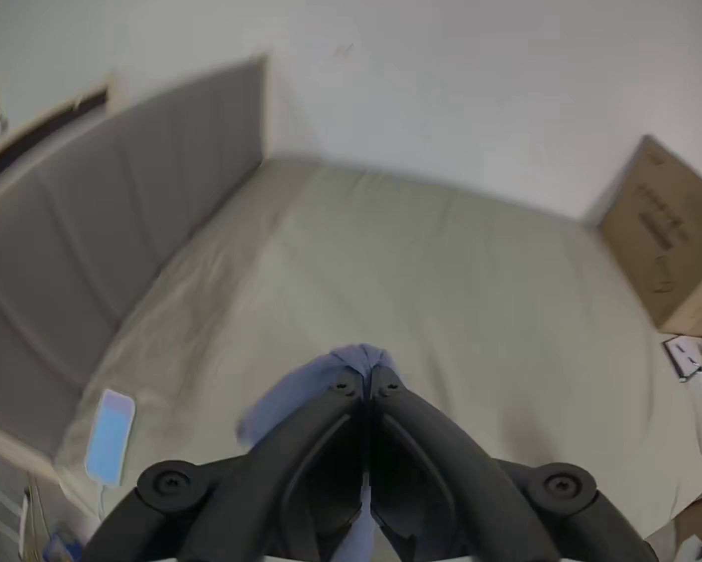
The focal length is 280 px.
The spot at pixel [554, 54] lies at roughly 547 mm from the camera.
The camera sees the spot at pixel [295, 142] at a depth of 983 mm.
Looking at the spot at pixel [336, 66] and the spot at pixel [424, 12], what sits nearer the lens is the spot at pixel [424, 12].
The straight-line distance between the spot at pixel [513, 135] and the spot at pixel [336, 66] is 666 mm.
From the viewpoint of this photo, the spot at pixel [524, 262] is 717 mm away.
Measured in 3D, the distance from the spot at pixel [418, 252] to the spot at pixel [524, 262] is 330 mm.
The spot at pixel [418, 252] appears at a camera distance of 700 mm.
From the lens, the spot at pixel [513, 135] is about 802 mm away.
